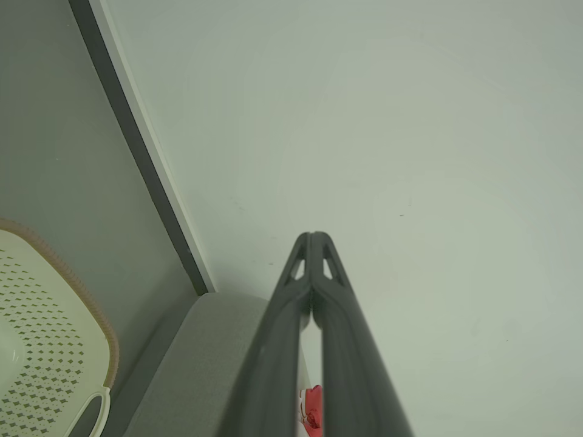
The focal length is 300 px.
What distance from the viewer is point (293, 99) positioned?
1.697ft

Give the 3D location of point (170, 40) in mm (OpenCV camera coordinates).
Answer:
(-209, -310, 526)

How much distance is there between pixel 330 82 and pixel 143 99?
0.361 m

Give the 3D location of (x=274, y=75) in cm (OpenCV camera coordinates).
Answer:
(-2.7, -24.3, 50.9)

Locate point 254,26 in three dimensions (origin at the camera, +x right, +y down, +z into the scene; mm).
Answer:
(-59, -314, 490)

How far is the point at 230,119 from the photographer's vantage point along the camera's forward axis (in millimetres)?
568

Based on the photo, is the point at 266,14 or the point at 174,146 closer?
the point at 266,14

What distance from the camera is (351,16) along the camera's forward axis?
0.437 metres

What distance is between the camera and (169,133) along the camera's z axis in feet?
2.006

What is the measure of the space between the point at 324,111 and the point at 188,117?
269mm

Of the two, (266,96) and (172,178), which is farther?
(172,178)

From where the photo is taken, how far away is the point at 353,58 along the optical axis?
0.462 m

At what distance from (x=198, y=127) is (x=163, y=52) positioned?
137mm

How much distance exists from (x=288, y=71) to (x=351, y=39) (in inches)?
4.40

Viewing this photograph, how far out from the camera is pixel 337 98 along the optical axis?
0.495m

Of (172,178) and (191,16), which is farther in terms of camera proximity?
(172,178)

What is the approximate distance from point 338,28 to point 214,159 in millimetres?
331

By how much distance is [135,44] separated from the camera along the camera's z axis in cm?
53.4

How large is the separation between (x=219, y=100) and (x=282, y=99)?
12.4cm

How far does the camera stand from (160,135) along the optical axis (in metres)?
0.616

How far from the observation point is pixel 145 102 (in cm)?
58.5
